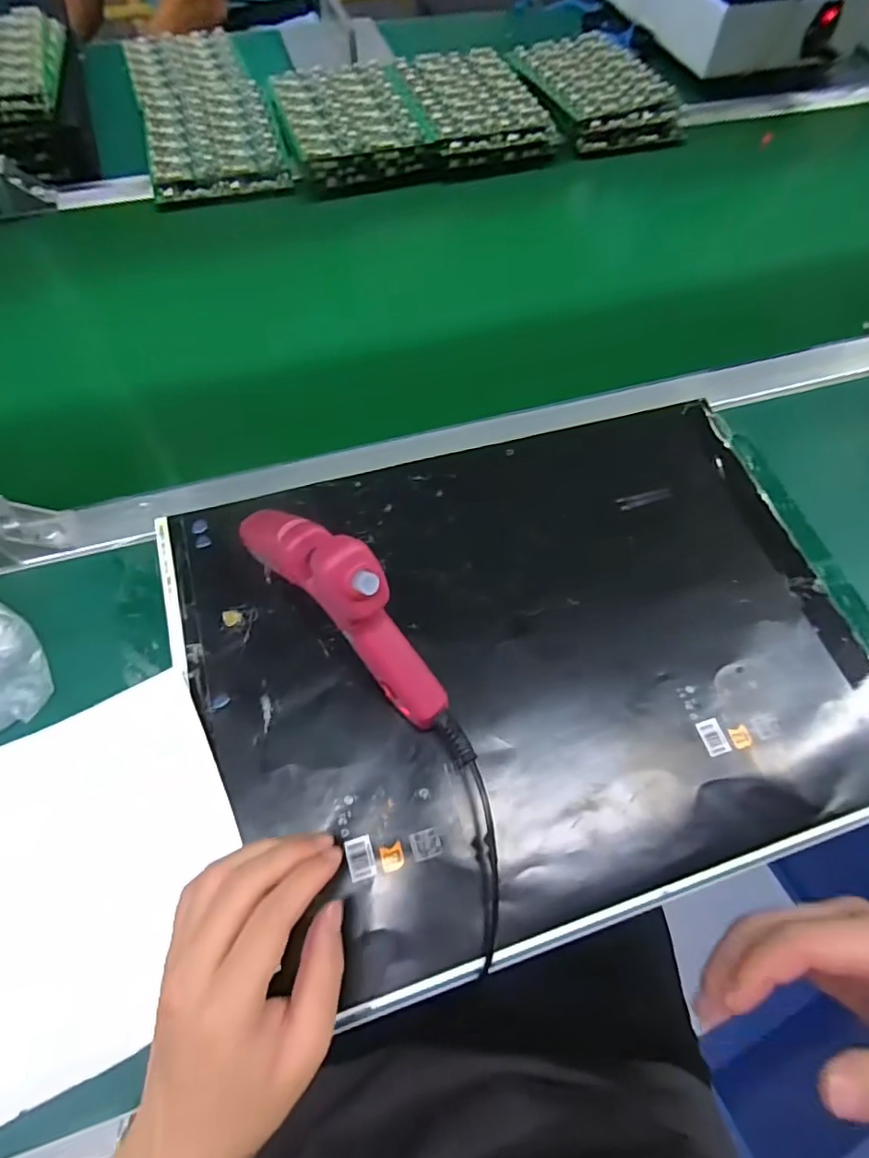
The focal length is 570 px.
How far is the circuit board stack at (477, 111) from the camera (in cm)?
70.8
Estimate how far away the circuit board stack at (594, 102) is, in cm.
73.6
